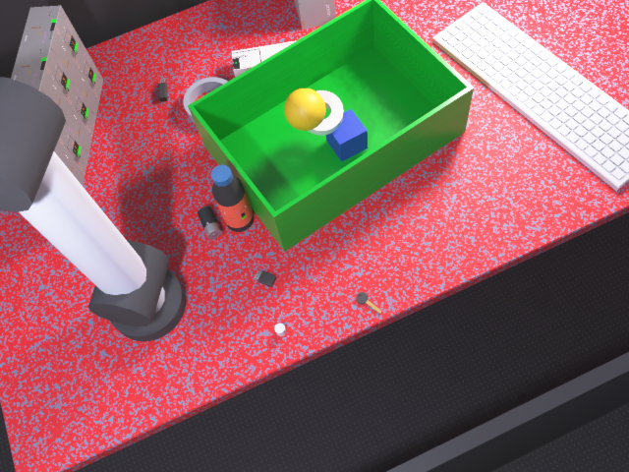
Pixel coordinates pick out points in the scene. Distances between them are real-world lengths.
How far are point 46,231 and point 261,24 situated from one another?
2.369 feet

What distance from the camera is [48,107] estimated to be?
0.648 meters

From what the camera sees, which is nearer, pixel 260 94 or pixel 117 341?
pixel 117 341

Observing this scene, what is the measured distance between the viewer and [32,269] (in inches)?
43.35

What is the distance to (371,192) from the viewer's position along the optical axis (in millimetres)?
1099

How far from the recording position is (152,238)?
110.7cm

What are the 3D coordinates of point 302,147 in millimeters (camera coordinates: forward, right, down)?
(1158, -22, -155)

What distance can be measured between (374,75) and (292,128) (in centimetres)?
18.7

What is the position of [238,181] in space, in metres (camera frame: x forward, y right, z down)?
(1.009, -0.117, -0.084)

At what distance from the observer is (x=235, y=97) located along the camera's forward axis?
1.119 meters

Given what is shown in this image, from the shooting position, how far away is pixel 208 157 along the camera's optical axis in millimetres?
1170

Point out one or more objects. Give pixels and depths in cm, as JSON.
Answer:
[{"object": "battery", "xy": [209, 222], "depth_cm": 108.1}, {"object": "bottle", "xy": [231, 199], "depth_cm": 100.5}]

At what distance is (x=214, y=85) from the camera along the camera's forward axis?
122.4 cm

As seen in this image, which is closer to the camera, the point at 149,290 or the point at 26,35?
the point at 149,290

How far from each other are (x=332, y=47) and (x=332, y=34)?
0.099ft

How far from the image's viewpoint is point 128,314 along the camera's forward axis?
93.5 centimetres

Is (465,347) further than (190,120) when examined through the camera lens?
Yes

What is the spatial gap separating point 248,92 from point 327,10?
0.262m
